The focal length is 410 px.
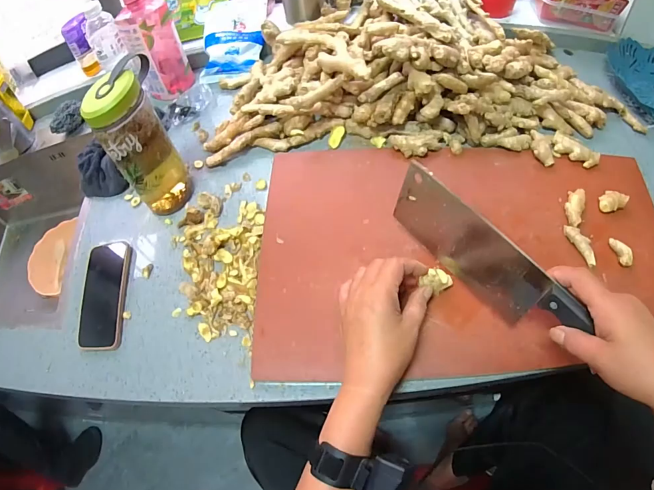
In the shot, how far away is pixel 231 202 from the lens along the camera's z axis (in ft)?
1.758

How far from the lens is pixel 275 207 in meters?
0.512

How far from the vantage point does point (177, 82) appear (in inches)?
25.46

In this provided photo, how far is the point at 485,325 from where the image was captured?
1.321ft

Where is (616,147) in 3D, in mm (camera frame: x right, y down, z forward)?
(445, -161, 508)

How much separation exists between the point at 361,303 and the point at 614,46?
73.0cm

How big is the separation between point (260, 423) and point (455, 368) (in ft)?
1.214

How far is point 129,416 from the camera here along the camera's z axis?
116.9 centimetres

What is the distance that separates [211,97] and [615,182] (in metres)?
0.643

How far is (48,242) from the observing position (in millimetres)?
767

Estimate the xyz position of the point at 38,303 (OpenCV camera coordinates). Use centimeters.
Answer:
(-67.2, 12.0, 75.8)

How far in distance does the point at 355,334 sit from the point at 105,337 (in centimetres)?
32.8

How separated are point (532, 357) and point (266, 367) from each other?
0.936 feet

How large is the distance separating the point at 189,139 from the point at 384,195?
1.111ft

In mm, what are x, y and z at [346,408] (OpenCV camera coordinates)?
(14, 148, 349)

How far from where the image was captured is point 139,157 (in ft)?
1.445

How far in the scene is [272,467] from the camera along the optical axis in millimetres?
599

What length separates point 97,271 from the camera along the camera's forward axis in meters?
0.506
